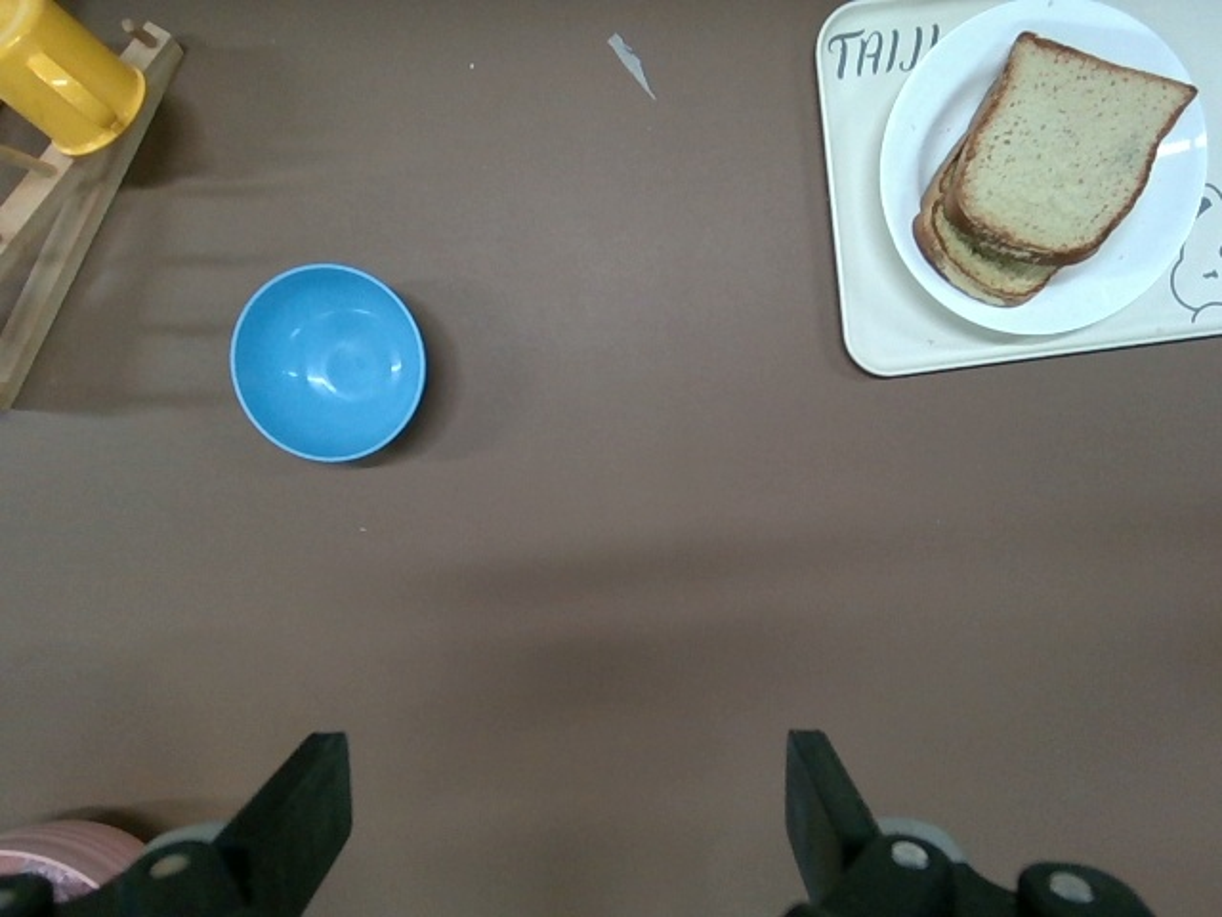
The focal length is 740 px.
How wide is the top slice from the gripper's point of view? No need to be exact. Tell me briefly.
The top slice: about 11cm.
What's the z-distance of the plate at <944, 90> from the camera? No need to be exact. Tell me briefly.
Roughly 53cm.
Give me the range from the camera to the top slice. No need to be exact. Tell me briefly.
Close to 48cm.
